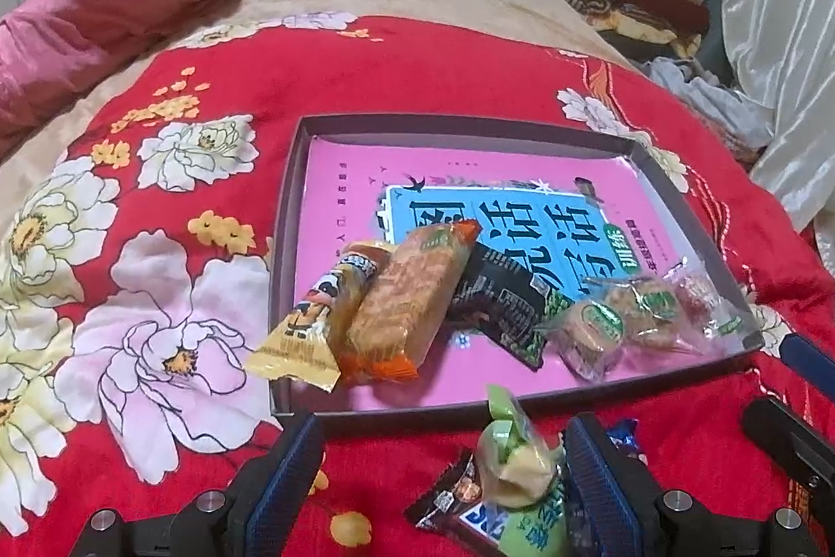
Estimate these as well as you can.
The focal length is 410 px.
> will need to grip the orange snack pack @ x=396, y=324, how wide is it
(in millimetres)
38 millimetres.
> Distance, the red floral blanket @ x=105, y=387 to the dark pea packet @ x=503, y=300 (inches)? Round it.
8 inches.
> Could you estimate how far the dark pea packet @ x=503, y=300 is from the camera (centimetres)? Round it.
21 centimetres.
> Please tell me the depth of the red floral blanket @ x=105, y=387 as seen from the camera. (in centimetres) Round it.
15 centimetres.
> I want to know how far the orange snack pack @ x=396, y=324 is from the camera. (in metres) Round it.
0.17 metres.
